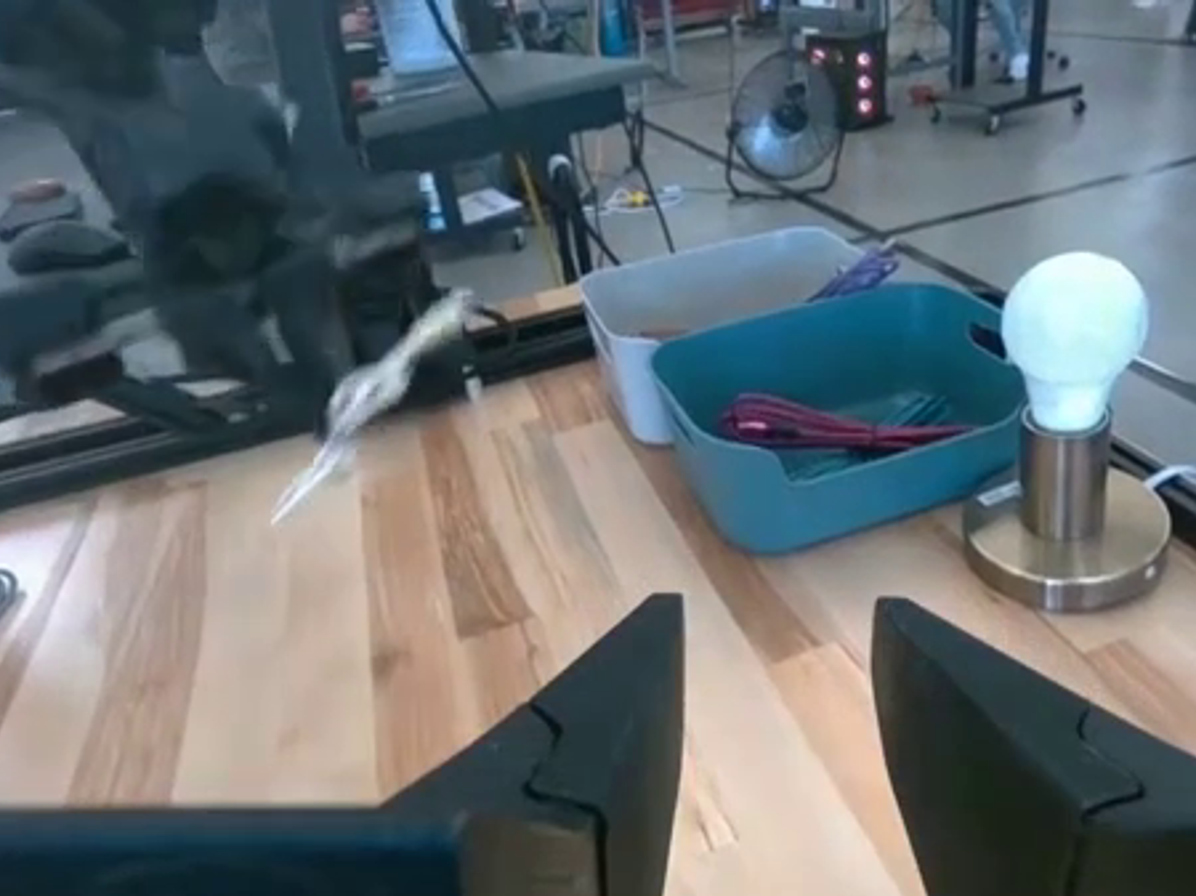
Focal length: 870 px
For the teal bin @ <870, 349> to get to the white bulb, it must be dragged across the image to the right.
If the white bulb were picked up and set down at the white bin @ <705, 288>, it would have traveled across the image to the left.
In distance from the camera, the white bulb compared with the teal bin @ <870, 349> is closer.
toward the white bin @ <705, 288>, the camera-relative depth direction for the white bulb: farther
